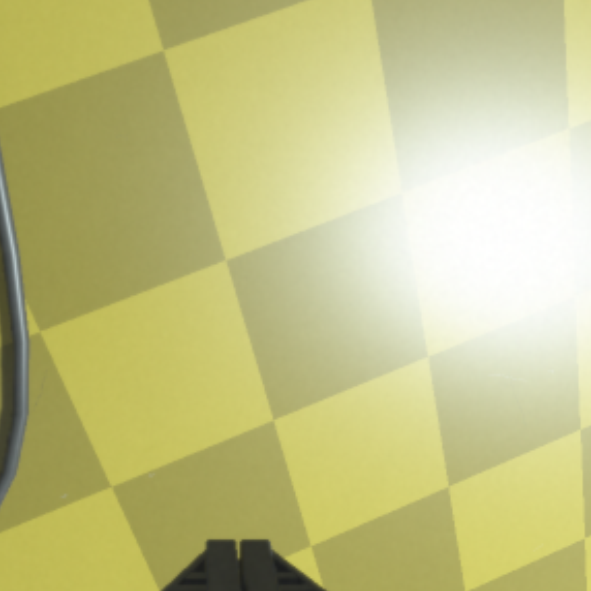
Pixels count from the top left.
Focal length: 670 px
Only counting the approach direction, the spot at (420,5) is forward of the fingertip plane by 70mm.
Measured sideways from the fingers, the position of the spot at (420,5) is 51mm right.
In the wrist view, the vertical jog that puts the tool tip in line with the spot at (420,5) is 123mm up.
